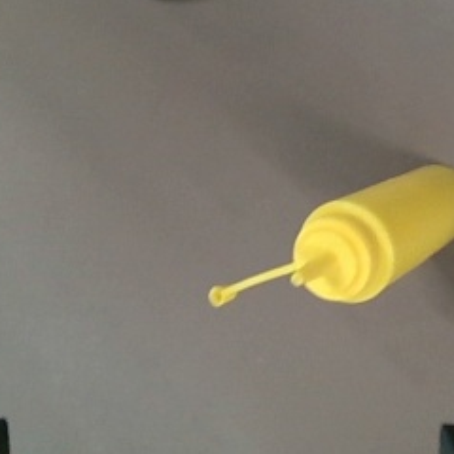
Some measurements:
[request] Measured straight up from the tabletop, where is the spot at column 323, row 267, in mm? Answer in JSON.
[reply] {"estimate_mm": 156}
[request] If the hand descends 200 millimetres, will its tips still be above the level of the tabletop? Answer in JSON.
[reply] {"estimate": true}
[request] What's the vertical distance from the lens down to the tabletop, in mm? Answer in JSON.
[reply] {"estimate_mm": 424}
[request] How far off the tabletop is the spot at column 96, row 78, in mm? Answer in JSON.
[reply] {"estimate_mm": 0}
